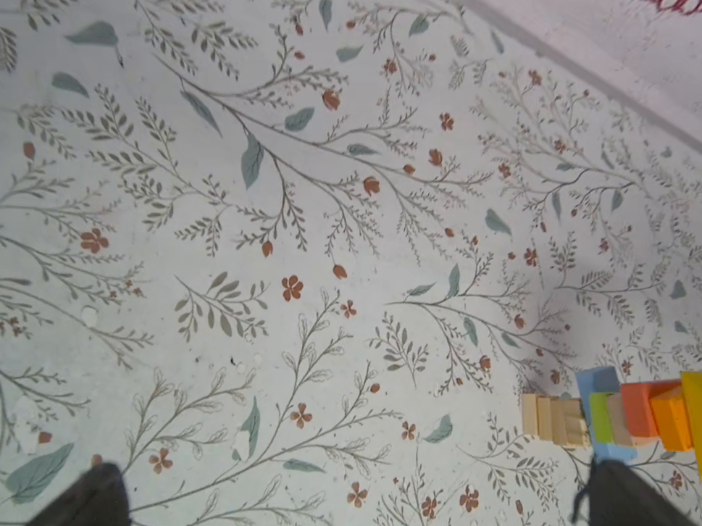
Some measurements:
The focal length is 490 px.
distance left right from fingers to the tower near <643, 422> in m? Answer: Seen from the wrist camera, the tower near <643, 422> is offset from the fingertips by 0.173 meters right.
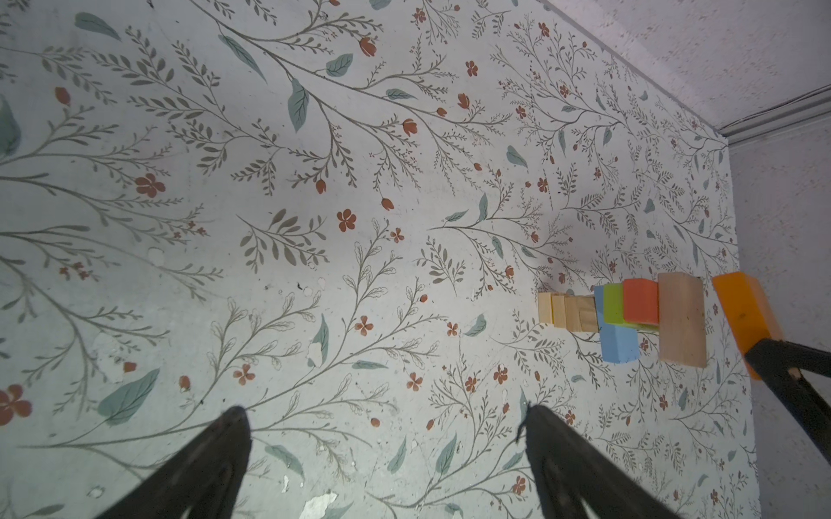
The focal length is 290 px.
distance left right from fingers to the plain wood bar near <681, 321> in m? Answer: Seen from the wrist camera, the plain wood bar near <681, 321> is offset from the fingertips by 0.201 meters right.
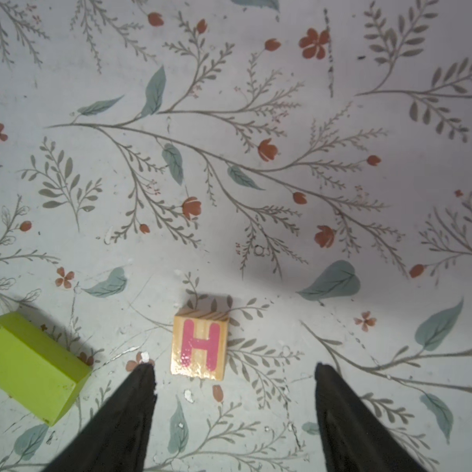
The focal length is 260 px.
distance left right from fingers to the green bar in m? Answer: Seen from the wrist camera, the green bar is offset from the fingertips by 0.114 meters left.
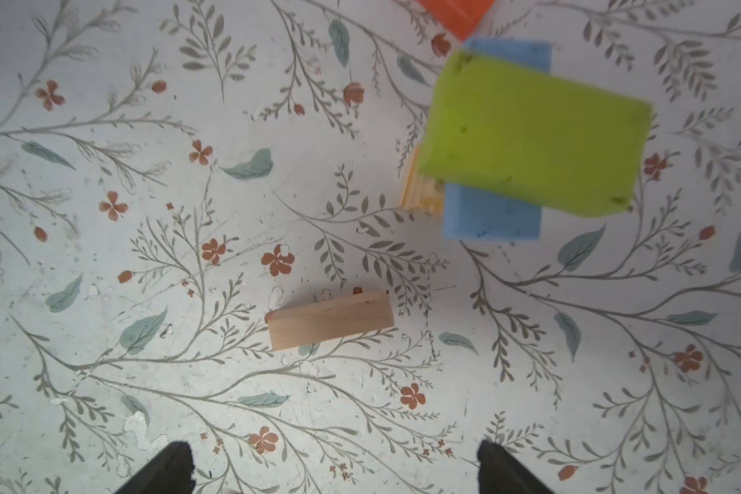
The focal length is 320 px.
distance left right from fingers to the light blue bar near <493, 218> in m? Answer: Seen from the wrist camera, the light blue bar near <493, 218> is offset from the fingertips by 0.053 meters right.
